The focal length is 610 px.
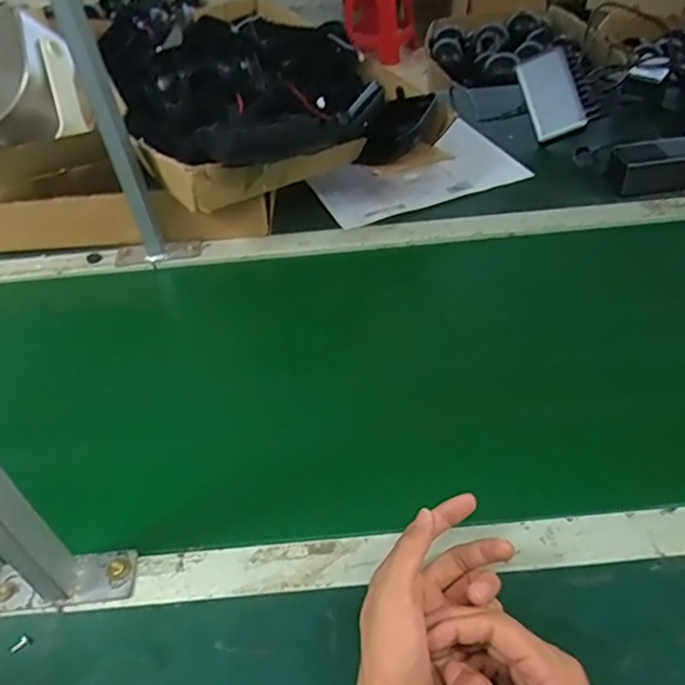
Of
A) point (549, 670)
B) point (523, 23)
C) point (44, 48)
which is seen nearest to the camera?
point (549, 670)

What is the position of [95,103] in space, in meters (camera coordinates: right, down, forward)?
(-0.261, -0.253, 0.646)

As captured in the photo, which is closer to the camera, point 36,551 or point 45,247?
point 36,551

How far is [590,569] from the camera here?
1.487 feet

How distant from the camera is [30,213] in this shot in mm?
790

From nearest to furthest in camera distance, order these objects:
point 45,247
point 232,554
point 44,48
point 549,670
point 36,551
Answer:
point 549,670 → point 36,551 → point 232,554 → point 44,48 → point 45,247

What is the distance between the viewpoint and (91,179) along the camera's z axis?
77.3 centimetres

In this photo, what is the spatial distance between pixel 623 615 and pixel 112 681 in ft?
1.17

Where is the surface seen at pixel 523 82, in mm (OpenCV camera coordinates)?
(274, -393, 926)

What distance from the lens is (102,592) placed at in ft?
1.52

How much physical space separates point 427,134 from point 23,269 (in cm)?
55.9

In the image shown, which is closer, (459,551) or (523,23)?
(459,551)

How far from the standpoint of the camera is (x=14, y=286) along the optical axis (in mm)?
763

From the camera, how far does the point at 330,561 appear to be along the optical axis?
472 mm

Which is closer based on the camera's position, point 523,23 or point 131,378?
point 131,378

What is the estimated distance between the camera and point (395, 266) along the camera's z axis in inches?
33.66

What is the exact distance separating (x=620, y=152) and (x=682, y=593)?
60.1 centimetres

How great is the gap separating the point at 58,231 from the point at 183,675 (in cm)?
59.5

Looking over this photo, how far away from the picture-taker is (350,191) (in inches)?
33.72

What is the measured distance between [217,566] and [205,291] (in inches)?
17.25

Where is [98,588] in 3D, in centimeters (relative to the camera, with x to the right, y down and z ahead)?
(-18.6, 18.7, 46.6)

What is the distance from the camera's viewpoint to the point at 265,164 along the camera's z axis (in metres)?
0.69

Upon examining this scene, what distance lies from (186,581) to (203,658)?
5.9 cm
